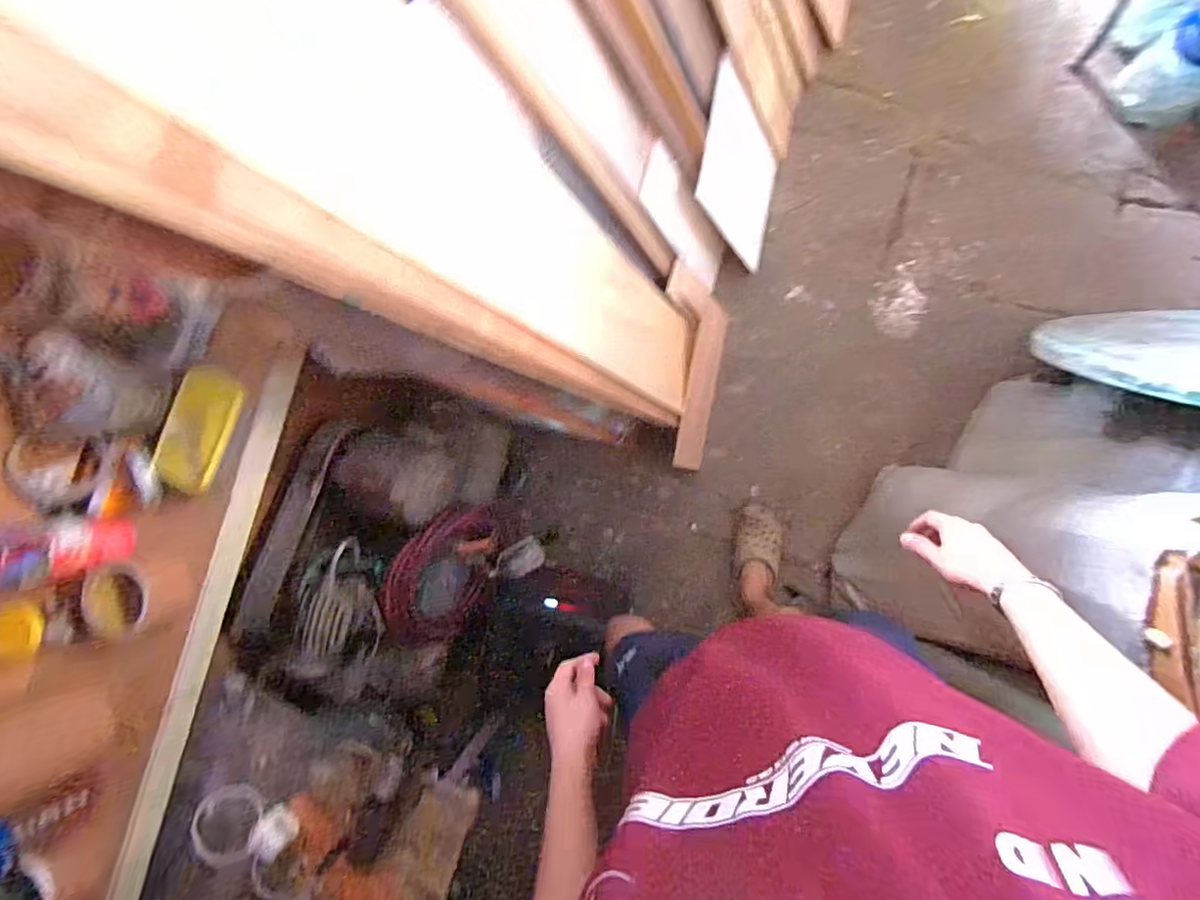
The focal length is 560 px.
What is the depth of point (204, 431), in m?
0.664
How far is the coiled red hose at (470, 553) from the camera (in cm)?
125.1
